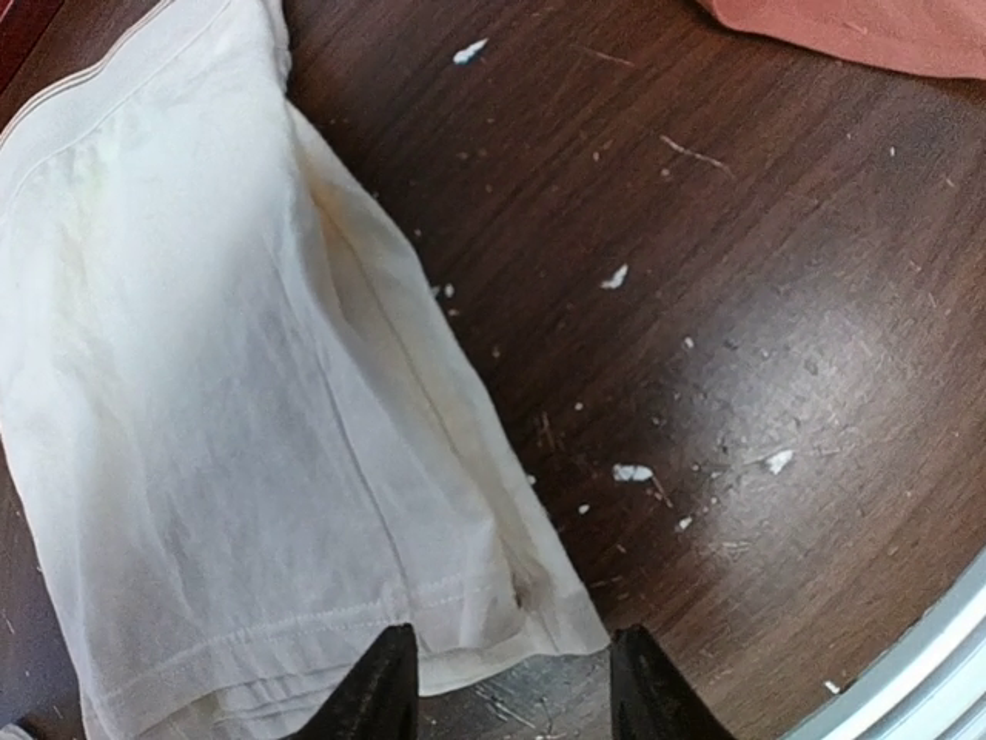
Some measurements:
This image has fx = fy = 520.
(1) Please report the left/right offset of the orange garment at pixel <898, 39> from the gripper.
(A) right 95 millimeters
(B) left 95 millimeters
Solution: A
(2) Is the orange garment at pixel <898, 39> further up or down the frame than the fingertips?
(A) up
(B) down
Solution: A
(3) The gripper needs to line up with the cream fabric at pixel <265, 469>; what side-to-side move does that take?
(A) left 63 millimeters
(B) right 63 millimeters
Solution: A
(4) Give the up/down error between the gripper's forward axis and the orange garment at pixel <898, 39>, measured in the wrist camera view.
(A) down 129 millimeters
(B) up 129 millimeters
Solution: B
